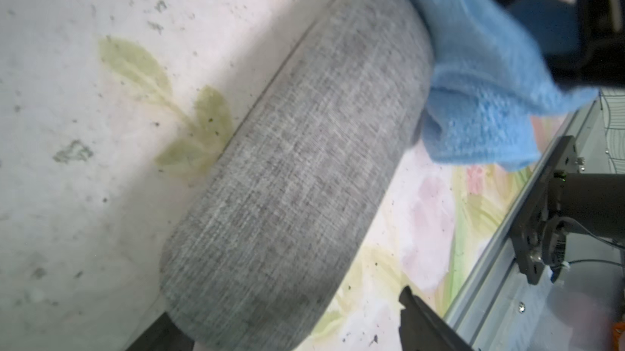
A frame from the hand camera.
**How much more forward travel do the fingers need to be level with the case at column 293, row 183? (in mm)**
about 11mm

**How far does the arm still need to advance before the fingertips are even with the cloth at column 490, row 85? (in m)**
about 0.058m

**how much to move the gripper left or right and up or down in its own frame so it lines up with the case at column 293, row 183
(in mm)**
left by 2mm / up by 47mm

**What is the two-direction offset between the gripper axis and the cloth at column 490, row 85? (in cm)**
right by 8.8cm / up by 6.8cm

